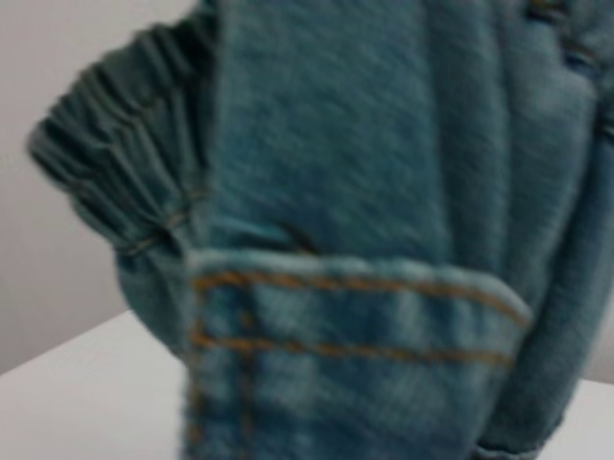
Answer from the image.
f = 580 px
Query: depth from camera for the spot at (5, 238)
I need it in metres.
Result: Around 0.600 m.
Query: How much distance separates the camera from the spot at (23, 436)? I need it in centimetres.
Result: Close to 44.7 cm.
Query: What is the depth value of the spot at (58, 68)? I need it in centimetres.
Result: Estimated at 57.4 cm.
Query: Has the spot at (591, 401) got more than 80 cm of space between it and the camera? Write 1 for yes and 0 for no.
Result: 0
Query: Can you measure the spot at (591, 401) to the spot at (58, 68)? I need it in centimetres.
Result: Roughly 54.0 cm in a straight line.
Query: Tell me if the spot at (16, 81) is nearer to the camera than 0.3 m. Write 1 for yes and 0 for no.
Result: 0
